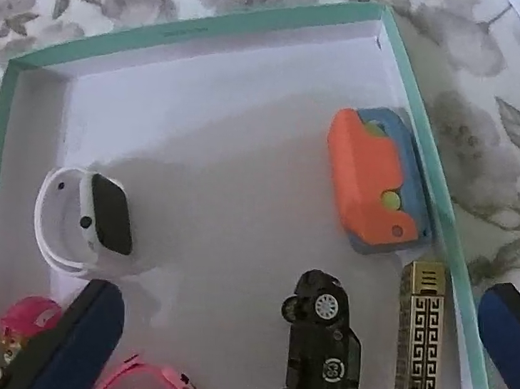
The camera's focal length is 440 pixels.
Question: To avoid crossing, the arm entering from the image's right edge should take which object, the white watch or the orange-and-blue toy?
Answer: The orange-and-blue toy.

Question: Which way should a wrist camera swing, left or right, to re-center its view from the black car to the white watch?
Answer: Left.

